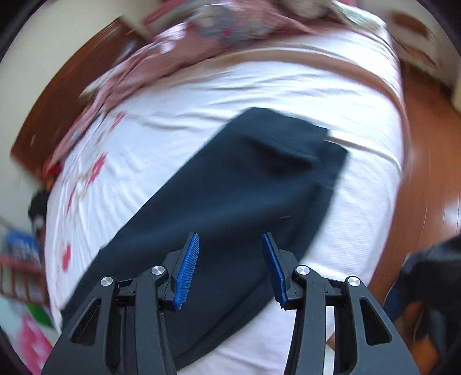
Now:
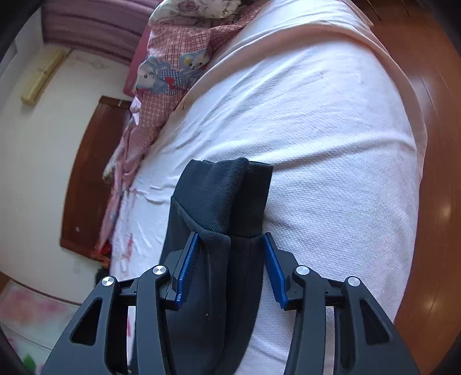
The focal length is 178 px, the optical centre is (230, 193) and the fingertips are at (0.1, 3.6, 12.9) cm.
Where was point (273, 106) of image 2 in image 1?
[333, 105]
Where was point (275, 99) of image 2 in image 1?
[335, 101]
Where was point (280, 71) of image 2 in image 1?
[343, 88]
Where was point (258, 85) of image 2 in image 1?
[324, 86]
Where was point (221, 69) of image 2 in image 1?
[290, 54]
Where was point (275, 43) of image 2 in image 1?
[343, 67]
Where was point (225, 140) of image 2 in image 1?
[288, 105]
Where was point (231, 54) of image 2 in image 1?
[307, 51]
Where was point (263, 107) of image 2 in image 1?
[325, 101]
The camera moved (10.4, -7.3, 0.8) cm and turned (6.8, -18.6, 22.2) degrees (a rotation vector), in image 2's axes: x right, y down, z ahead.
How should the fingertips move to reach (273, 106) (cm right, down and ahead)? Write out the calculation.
Same point in image 1: (333, 105)
Lens distortion: too large to triangulate
Estimated depth ≈ 14.9 cm
Right of the camera ≈ 4.0 cm
Down from the camera ≈ -8.1 cm
From the fingertips = (right, down, depth) - fingertips = (4.0, -8.1, 14.9) - (0.1, 3.6, 12.9) = (3.9, -11.7, 2.0) cm
Between the fingers? no
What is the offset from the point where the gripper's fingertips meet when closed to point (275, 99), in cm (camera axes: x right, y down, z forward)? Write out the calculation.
Same point in image 1: (335, 101)
Lens distortion: too large to triangulate
Estimated depth ≈ 14.9 cm
Right of the camera ≈ 4.3 cm
Down from the camera ≈ -8.9 cm
From the fingertips = (right, down, depth) - fingertips = (4.3, -8.9, 14.9) - (0.1, 3.6, 12.9) = (4.2, -12.5, 2.0) cm
Between the fingers? no
